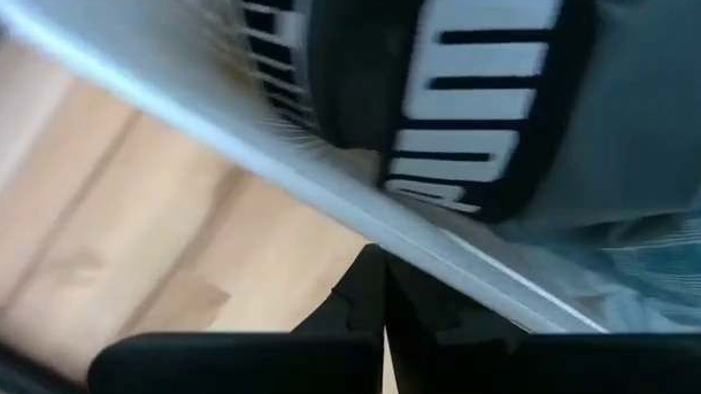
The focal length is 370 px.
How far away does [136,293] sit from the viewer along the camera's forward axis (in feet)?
0.94

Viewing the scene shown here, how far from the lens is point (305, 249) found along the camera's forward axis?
0.972 feet

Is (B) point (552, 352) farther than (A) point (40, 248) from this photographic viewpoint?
No

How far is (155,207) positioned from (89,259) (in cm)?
6.4

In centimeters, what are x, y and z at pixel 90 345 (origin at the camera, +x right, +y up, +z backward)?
(-20.3, -11.6, -28.6)

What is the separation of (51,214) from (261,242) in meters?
0.15

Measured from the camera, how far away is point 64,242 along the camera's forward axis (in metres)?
0.28

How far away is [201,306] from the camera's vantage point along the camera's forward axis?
0.961 ft

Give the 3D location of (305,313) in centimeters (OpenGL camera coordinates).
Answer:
(-3.7, -9.5, -30.3)

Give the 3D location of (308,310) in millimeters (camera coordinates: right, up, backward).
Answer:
(-34, -93, -304)

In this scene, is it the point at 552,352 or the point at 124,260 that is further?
the point at 124,260

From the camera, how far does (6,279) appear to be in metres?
0.27

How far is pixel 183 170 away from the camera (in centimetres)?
27.8

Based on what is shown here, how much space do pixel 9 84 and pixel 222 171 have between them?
0.512 ft

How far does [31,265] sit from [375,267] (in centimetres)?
30.9

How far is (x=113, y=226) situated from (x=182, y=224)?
0.05m

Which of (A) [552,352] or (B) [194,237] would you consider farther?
(B) [194,237]

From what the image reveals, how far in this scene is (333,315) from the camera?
64mm

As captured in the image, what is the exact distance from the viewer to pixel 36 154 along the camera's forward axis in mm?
265

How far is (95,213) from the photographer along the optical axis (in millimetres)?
275

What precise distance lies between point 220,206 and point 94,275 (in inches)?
4.28
